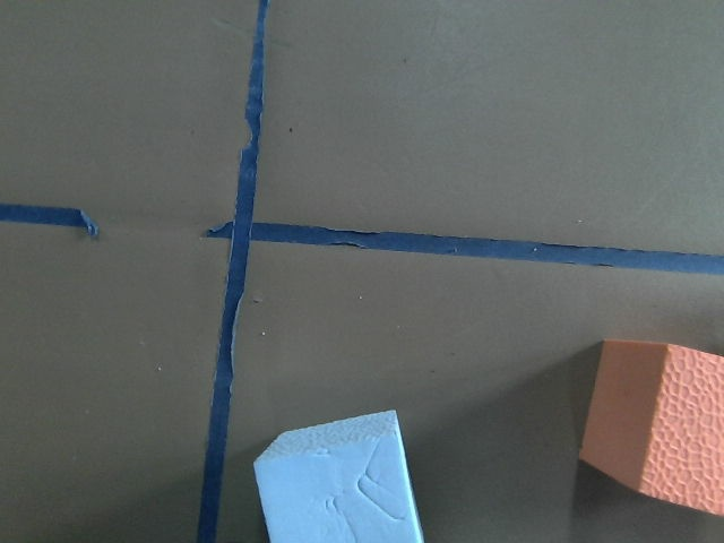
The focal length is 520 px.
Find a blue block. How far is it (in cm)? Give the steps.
Location: (333, 481)
Opposite edges: (263, 506), (408, 475)
Span in pixels = √((408 − 263)² + (506 − 475)²) = 148 px
Physical span ≈ 5.9 cm
Depth = focal length × physical span ÷ span in pixels = 520 × 5.9 ÷ 148 = 20.7 cm
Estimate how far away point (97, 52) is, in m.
0.29
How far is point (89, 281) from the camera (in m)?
0.28
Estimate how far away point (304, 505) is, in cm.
20.7
